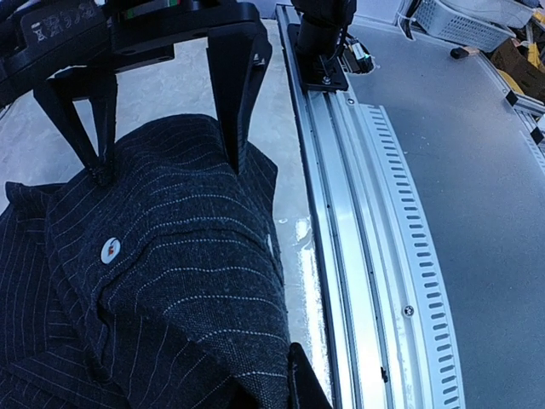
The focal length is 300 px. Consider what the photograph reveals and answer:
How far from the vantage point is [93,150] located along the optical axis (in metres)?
0.158

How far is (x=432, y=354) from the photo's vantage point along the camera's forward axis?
22.9 centimetres

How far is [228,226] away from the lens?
11.3 cm

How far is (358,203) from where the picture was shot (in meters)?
0.307

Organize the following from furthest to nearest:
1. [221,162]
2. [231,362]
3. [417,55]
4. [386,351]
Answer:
1. [417,55]
2. [386,351]
3. [221,162]
4. [231,362]

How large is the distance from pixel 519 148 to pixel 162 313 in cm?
60.2

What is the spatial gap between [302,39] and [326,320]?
15.29 inches

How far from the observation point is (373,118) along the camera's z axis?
38.0 cm

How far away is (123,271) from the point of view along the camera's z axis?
110mm

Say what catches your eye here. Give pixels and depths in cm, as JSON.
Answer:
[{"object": "shirt", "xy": [187, 256], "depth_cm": 10.2}, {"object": "metal rail", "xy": [358, 213], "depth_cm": 30.3}]

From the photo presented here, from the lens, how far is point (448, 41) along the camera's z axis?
597 mm

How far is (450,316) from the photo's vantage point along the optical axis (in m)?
0.250

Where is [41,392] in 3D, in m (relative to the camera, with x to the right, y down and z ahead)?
(-0.187, 0.151, 0.157)

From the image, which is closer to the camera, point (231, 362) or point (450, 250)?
point (231, 362)

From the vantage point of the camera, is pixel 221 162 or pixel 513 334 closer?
pixel 221 162

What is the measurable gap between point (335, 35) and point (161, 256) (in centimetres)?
41.4

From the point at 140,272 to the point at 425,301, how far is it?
258 mm

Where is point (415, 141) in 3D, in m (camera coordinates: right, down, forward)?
(0.192, -0.086, 0.368)
